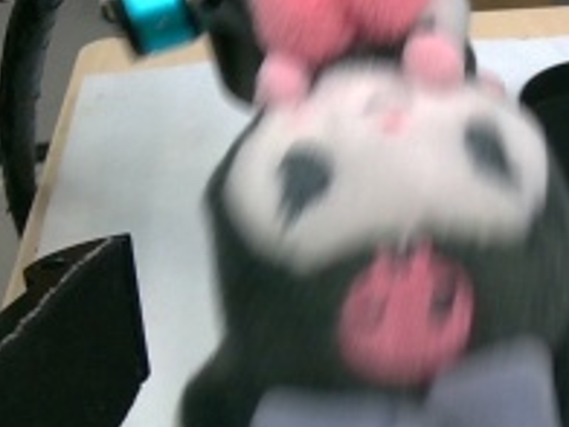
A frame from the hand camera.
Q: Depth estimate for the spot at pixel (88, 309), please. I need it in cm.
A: 9.4 cm.
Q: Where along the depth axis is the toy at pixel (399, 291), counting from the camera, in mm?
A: 76 mm.
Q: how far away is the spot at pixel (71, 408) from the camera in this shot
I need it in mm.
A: 88 mm.
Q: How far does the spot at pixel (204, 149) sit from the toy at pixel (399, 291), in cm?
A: 38.4 cm.
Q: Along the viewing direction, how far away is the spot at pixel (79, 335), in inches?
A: 3.6 in.
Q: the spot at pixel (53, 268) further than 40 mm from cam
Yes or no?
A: Yes.
